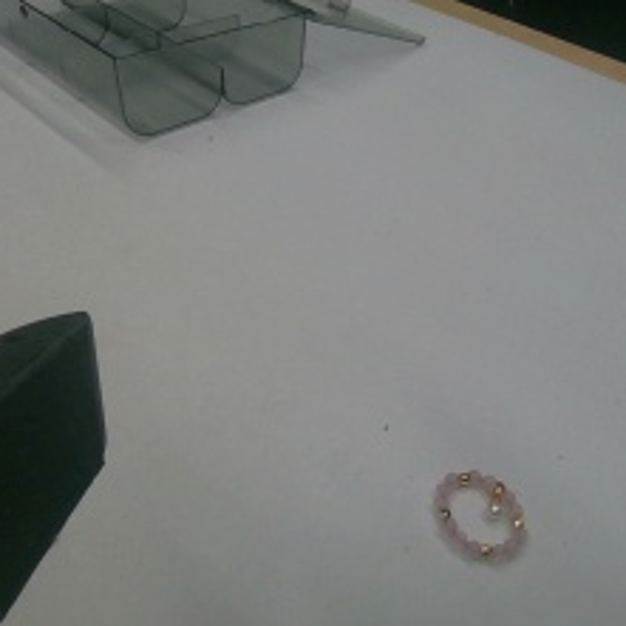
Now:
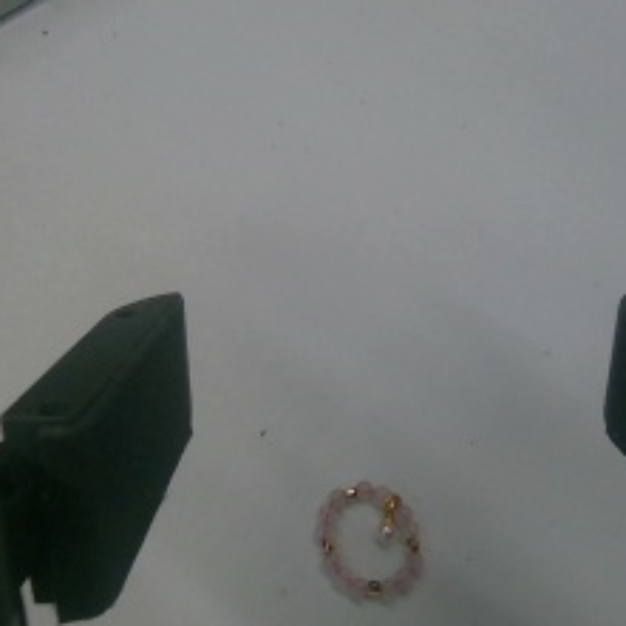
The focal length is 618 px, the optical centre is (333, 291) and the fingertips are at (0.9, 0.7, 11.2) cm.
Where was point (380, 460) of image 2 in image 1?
[486, 457]
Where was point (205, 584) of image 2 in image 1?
[337, 534]
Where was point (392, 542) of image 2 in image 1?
[500, 518]
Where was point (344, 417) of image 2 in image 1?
[454, 422]
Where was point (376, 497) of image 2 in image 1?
[484, 484]
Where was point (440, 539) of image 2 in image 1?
[538, 525]
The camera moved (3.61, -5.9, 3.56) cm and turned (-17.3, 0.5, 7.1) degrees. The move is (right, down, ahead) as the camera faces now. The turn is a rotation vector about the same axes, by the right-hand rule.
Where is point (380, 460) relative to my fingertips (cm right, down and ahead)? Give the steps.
In image 1: (486, 457)
Lens distortion: small
With the camera's turn undone = (486, 457) rotated by (17.3, -0.5, -7.1) degrees = (483, 248)
Shift in y = 248 - 460 = -212 px
Pixels from centre = 248 - 291 = -43 px
Depth = (focal length * move down - pixels from centre * move ahead) / shift = (618 * (-5.9) - (-43) * 3.56) / (-212) = (-3646.2 - (-153.08)) / (-212) = -3493.12 / (-212) = 16.5 cm
Right of the camera = (x - centre x) * depth / focal length = (380 - 333) * 16.5 / 618 = 1.3 cm
Down from the camera = (y - centre y) * depth / focal length = (460 - 291) * 16.5 / 618 = 4.5 cm
Offset = (right, down, depth) - fingertips = (1.3, 4.5, 16.5) - (0.9, 0.7, 11.2) = (0.4, 3.8, 5.3) cm
Would the fingertips close on that exact spot? no
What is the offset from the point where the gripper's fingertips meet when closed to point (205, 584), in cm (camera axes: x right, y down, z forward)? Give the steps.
In image 1: (337, 534)
Lens distortion: small
With the camera's turn undone = (337, 534) rotated by (17.3, -0.5, -7.1) degrees = (348, 335)
Shift in y = 335 - 584 = -249 px
Pixels from centre = 335 - 291 = 44 px
Depth = (focal length * move down - pixels from centre * move ahead) / shift = (618 * (-5.9) - 44 * 3.56) / (-249) = (-3646.2 - 156.64) / (-249) = -3802.84 / (-249) = 15.3 cm
Right of the camera = (x - centre x) * depth / focal length = (205 - 333) * 15.3 / 618 = -3.2 cm
Down from the camera = (y - centre y) * depth / focal length = (584 - 291) * 15.3 / 618 = 7.3 cm
Offset = (right, down, depth) - fingertips = (-3.2, 7.3, 15.3) - (0.9, 0.7, 11.2) = (-4.1, 6.6, 4.1) cm
Would the fingertips close on that exact spot? no
